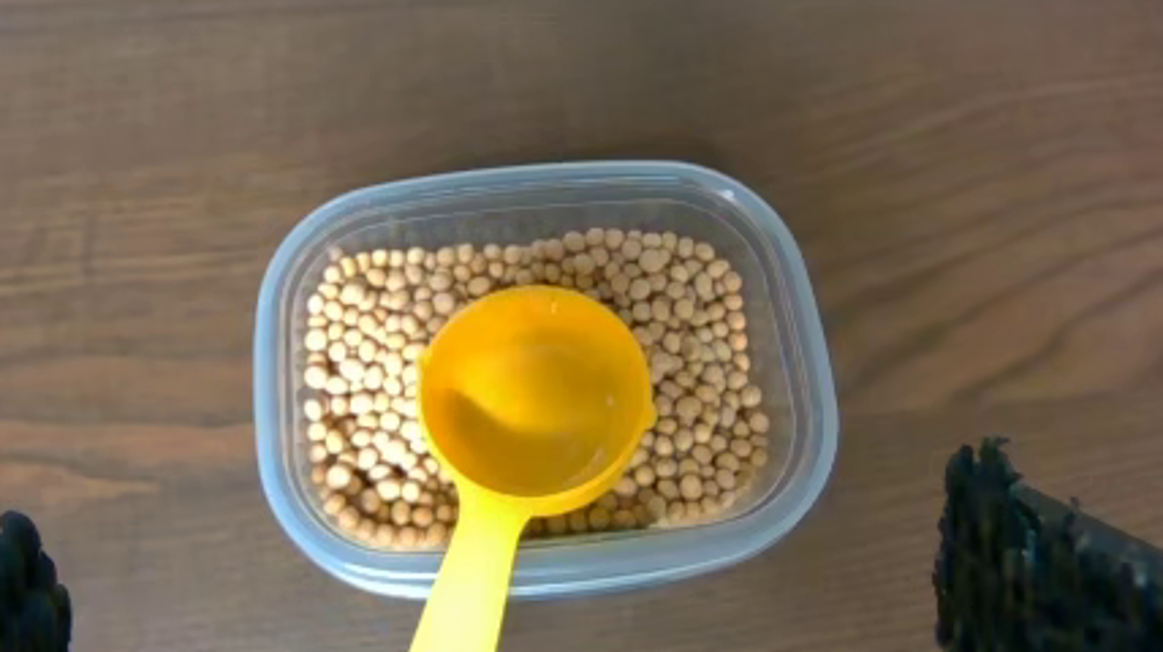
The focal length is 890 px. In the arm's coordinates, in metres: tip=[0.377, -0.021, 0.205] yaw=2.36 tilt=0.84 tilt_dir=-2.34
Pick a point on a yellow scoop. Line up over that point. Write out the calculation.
Yellow scoop: at (539, 417)
Going straight down, the gripper lands at: (471, 621)
Error right in the image ≈ 0.019 m
Error up in the image ≈ 0.055 m
Image right, in the arm's axes = (cos(yaw), sin(yaw)) = (cos(2.36), sin(2.36)) = (-0.710, 0.704)
Image up, in the arm's axes = (-sin(yaw), cos(yaw)) = (-0.704, -0.710)
Move = error right * image right + error up * image up = 0.019 * (-0.710, 0.704) + 0.055 * (-0.704, -0.710) = (-0.052, -0.026) m
New position = tip + move = (0.377, -0.021) + (-0.052, -0.026) = (0.325, -0.047) m
Length of the move = sqrt((-0.052)^2 + (-0.026)^2) = 0.058 m
Lined up before moving (within 0.02 m)? 0.058 >= 0.02, so no
